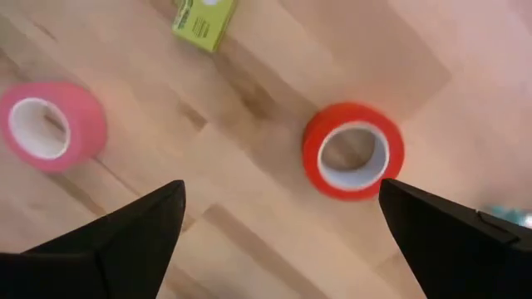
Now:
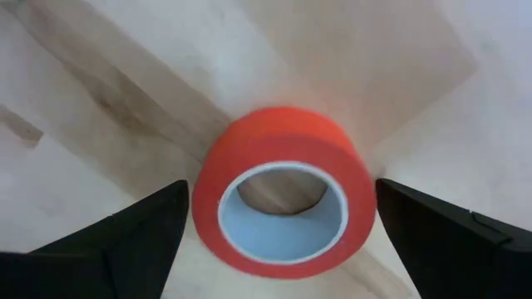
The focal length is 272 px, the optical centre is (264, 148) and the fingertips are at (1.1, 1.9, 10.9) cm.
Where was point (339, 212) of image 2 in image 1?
[384, 154]
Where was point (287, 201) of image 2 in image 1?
[348, 161]
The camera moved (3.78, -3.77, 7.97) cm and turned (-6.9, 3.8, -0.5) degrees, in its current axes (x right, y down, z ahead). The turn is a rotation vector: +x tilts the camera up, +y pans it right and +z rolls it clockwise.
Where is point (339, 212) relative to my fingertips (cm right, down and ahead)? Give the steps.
Same point in image 1: (384, 154)
Lens distortion: small
With the camera's turn undone = (384, 154) rotated by (6.9, -3.8, 0.5) degrees = (364, 122)
Shift in y = 122 - 212 = -90 px
Pixels from centre = 122 - 148 = -26 px
Depth = (focal length * move down - pixels from centre * move ahead) / shift = (272 * (-3.77) - (-26) * 7.97) / (-90) = (-1025.44 - (-207.22)) / (-90) = -818.22 / (-90) = 9.1 cm
Right of the camera = (x - centre x) * depth / focal length = (339 - 264) * 9.1 / 272 = 2.5 cm
Down from the camera = (y - centre y) * depth / focal length = (212 - 148) * 9.1 / 272 = 2.1 cm
Offset = (right, down, depth) - fingertips = (2.5, 2.1, 9.1) - (1.1, 1.9, 10.9) = (1.4, 0.2, -1.8) cm
Would closing now pinch that exact spot? yes
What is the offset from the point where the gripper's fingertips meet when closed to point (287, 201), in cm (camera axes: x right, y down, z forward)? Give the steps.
Same point in image 1: (348, 161)
Lens distortion: small
With the camera's turn undone = (348, 161) rotated by (6.9, -3.8, 0.5) degrees = (329, 129)
Shift in y = 129 - 201 = -72 px
Pixels from centre = 129 - 148 = -19 px
Depth = (focal length * move down - pixels from centre * move ahead) / shift = (272 * (-3.77) - (-19) * 7.97) / (-72) = (-1025.44 - (-151.43)) / (-72) = -874.01 / (-72) = 12.1 cm
Right of the camera = (x - centre x) * depth / focal length = (287 - 264) * 12.1 / 272 = 1.0 cm
Down from the camera = (y - centre y) * depth / focal length = (201 - 148) * 12.1 / 272 = 2.4 cm
Offset = (right, down, depth) - fingertips = (1.0, 2.4, 12.1) - (1.1, 1.9, 10.9) = (-0.1, 0.5, 1.2) cm
Would closing now pinch that exact spot? maybe
